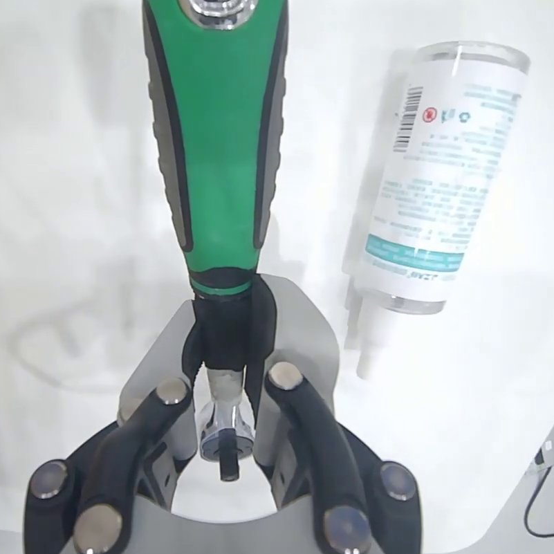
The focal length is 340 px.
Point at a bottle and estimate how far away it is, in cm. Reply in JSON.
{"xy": [442, 178], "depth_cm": 11.6}
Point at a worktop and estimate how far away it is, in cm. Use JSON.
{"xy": [48, 129], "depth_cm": 14.4}
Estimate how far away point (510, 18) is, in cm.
12.4
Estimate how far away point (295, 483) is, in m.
0.072
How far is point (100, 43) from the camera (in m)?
0.131
